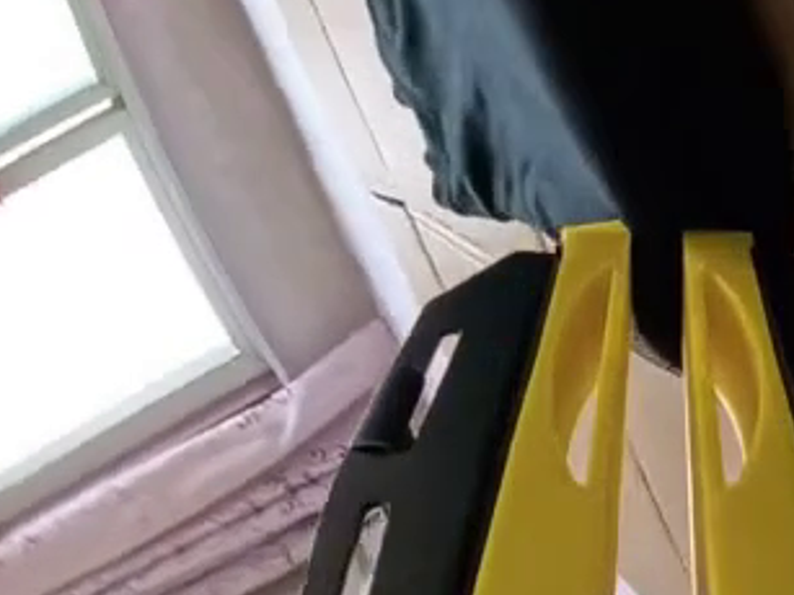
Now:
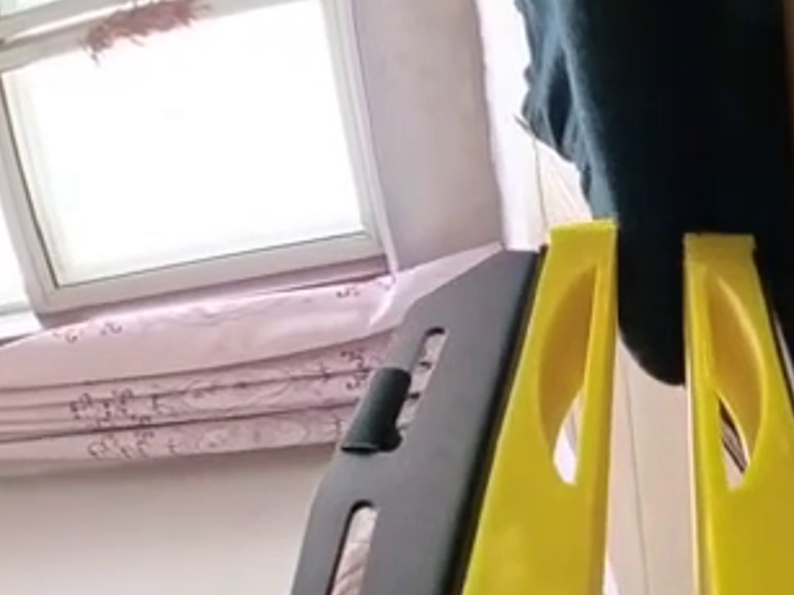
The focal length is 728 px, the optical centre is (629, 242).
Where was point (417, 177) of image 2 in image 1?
[276, 283]
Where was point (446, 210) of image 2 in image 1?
[317, 307]
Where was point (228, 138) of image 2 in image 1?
[77, 305]
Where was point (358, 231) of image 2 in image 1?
[235, 356]
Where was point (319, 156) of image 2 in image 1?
[169, 294]
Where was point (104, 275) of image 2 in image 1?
[2, 489]
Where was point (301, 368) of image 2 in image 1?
[230, 512]
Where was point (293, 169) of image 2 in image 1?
[143, 316]
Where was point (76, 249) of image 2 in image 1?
out of view
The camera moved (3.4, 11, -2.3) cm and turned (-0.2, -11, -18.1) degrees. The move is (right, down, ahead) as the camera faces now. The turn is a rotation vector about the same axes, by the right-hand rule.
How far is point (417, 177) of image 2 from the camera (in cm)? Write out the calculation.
Same point in image 1: (276, 283)
Lens distortion: too large to triangulate
Depth ≈ 480.0 cm
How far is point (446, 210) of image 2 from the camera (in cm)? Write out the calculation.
Same point in image 1: (317, 307)
Lens distortion: too large to triangulate
Depth ≈ 489.4 cm
